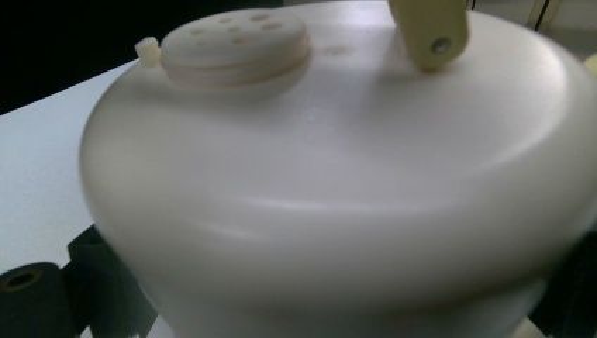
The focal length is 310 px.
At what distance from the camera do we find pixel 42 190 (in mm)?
212

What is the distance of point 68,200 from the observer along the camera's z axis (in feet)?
0.661

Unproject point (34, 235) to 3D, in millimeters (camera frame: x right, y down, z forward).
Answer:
(-157, 40, 180)

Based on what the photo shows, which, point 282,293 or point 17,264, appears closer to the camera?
point 282,293

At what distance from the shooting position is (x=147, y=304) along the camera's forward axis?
0.069 meters

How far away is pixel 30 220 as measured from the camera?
0.627 ft

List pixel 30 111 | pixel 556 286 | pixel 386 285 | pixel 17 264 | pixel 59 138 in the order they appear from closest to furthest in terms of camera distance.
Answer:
pixel 386 285 < pixel 556 286 < pixel 17 264 < pixel 59 138 < pixel 30 111

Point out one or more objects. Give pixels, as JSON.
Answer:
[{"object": "perforated disc", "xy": [235, 38]}]

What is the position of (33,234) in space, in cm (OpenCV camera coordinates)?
(-15.8, 3.9, 18.1)

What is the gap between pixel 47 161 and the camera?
0.239 metres

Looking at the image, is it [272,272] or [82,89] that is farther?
[82,89]

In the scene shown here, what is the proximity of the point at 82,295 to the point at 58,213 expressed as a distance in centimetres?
17.0

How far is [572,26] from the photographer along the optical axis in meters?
1.018

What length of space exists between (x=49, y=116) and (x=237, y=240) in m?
0.350

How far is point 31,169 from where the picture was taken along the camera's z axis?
232mm

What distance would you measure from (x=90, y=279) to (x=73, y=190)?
0.185 m

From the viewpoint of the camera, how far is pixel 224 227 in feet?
0.160

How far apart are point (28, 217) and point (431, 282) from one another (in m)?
0.241
